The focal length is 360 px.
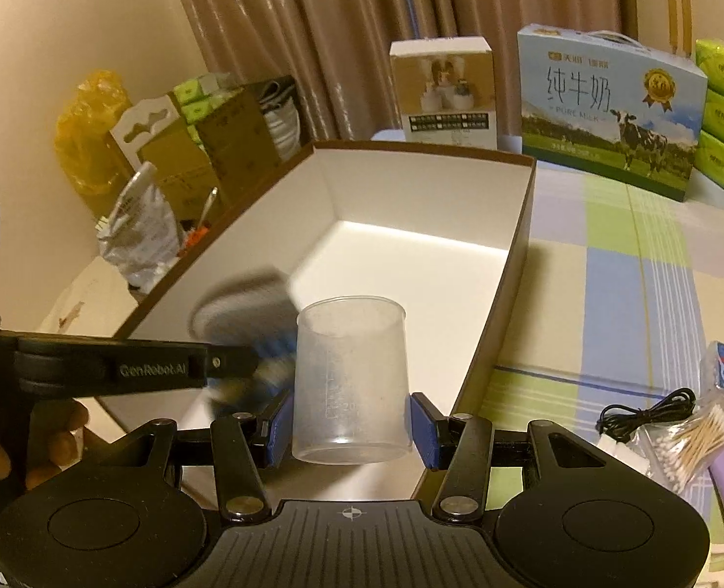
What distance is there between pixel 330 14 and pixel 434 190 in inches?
48.23

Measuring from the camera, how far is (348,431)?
4.36 inches

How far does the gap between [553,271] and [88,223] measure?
61.55 inches

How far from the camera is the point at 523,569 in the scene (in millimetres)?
38

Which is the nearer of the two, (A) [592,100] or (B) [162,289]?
(B) [162,289]

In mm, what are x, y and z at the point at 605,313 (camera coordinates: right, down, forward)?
(227, 16, 286)

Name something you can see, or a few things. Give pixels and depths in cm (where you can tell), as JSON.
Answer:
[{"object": "cow", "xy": [649, 144]}, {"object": "smaller white-and-tan box", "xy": [445, 87], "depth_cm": 40.3}, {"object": "translucent plastic measuring cup", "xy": [350, 385], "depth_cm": 12.0}, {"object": "pastel checked cloth", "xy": [611, 268], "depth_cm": 31.8}, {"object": "coiled black cable", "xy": [646, 412]}]

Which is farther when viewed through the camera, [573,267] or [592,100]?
[592,100]

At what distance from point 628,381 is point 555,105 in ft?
1.21

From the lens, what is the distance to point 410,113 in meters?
0.44

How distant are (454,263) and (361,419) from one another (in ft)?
0.91

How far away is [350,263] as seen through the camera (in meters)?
0.40

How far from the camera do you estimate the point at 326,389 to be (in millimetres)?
120

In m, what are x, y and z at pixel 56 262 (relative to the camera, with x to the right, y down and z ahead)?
(-1.195, -0.143, 1.059)

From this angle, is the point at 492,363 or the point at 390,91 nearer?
the point at 492,363

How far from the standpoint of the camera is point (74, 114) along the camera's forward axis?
2.817ft

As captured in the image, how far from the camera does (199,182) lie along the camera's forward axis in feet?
3.12

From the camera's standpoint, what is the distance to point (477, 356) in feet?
0.53
